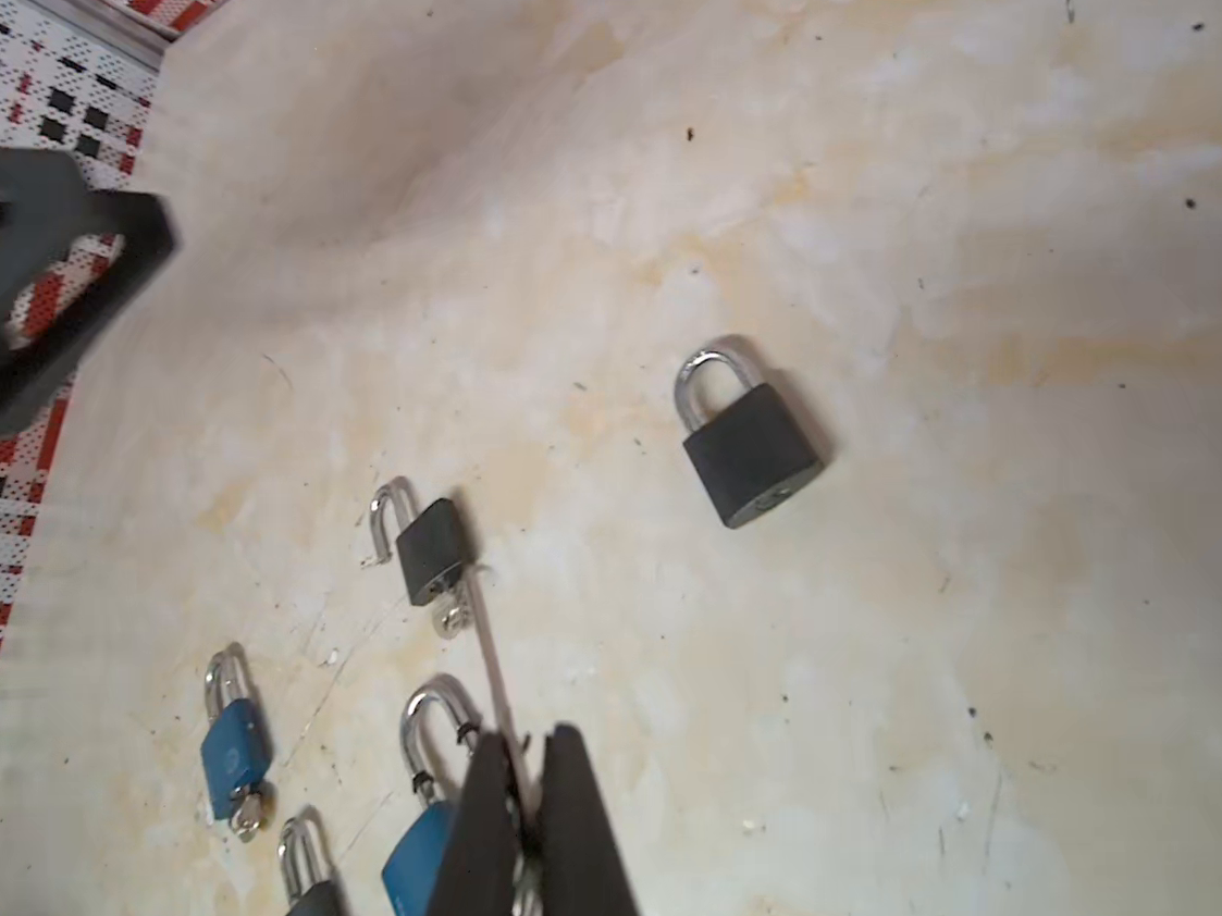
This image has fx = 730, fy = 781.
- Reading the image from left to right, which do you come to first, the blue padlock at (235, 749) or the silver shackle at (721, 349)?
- the blue padlock
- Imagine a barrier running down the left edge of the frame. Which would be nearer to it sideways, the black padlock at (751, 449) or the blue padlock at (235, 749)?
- the blue padlock
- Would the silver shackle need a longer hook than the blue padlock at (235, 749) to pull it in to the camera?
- no
